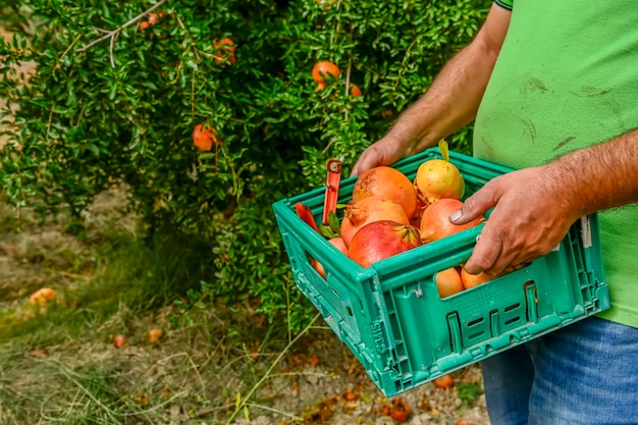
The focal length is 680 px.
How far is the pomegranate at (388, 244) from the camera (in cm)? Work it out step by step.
Edge pixels: (347, 256), (416, 228)
Physical span: about 15.3 cm
Span in pixels = sqrt((416 - 347)^2 + (256 - 228)^2) = 74 px
Distance from the camera = focal length * physical span / span in pixels = 680 * 15.3 / 74 = 140.6 cm
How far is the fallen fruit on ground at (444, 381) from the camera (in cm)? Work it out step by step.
Edge pixels: (435, 385), (453, 379)
Physical span: about 9.1 cm
Span in pixels = sqrt((453 - 435)^2 + (385 - 379)^2) = 19 px
Distance from the camera = focal length * physical span / span in pixels = 680 * 9.1 / 19 = 325.7 cm
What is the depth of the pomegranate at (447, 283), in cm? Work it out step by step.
Edge pixels: (444, 270), (453, 295)
Physical span: about 5.4 cm
Span in pixels = sqrt((453 - 444)^2 + (295 - 270)^2) = 27 px
Distance from the camera = focal length * physical span / span in pixels = 680 * 5.4 / 27 = 136.0 cm
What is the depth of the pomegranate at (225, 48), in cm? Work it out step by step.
Edge pixels: (229, 38), (229, 63)
Physical span: about 8.9 cm
Span in pixels = 63 - 38 = 25 px
Distance from the camera = focal length * physical span / span in pixels = 680 * 8.9 / 25 = 242.1 cm
